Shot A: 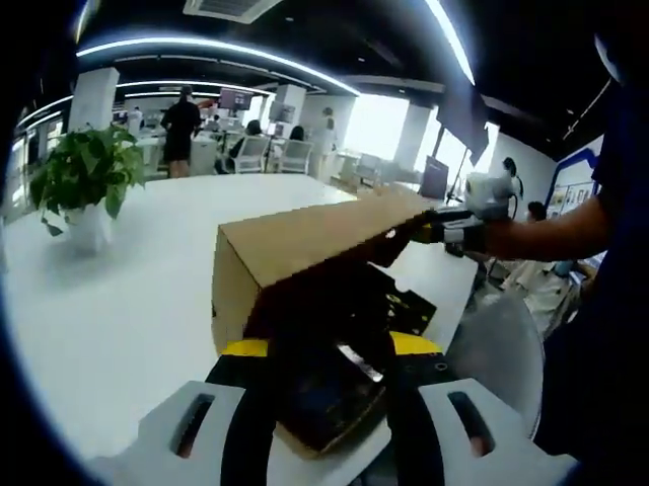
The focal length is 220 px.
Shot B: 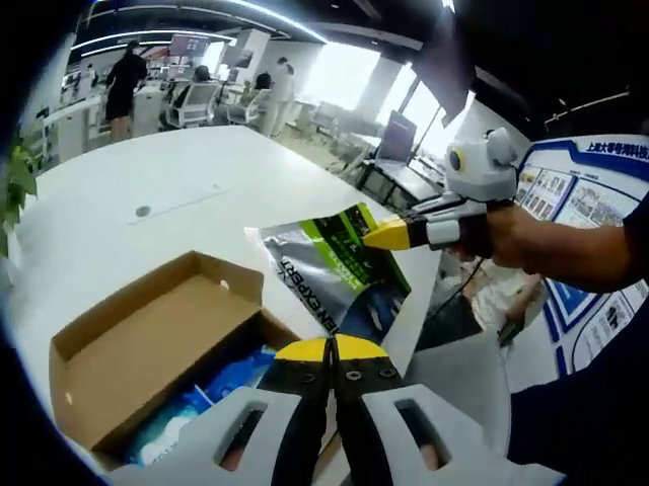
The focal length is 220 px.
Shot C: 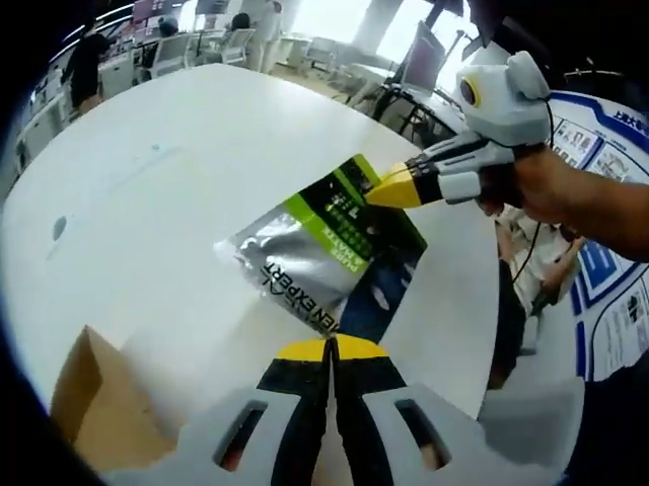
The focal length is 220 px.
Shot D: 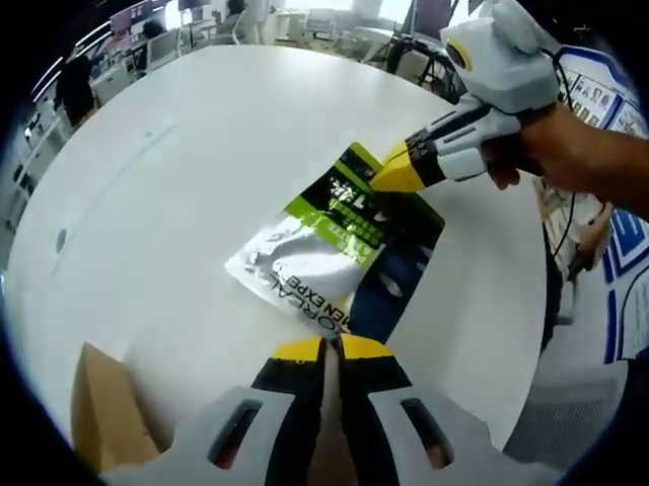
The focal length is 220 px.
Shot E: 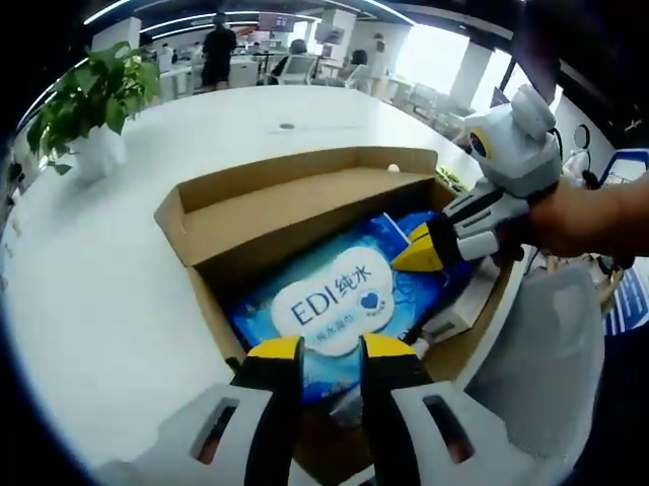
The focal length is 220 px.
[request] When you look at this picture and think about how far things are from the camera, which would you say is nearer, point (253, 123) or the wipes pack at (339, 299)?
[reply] the wipes pack at (339, 299)
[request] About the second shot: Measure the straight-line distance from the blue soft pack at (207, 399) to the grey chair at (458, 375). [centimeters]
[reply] approx. 33 centimetres
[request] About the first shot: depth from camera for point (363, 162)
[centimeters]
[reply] approx. 478 centimetres
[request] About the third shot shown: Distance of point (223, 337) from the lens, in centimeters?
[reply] approx. 15 centimetres
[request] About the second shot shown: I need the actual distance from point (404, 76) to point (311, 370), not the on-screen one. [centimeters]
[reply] approx. 523 centimetres
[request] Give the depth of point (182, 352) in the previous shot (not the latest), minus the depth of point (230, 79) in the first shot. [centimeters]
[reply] -443 centimetres
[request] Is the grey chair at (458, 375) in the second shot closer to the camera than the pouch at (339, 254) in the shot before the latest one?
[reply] no
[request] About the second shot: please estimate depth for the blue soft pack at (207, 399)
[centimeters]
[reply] approx. 14 centimetres
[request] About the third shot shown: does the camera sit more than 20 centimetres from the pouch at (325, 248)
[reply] no
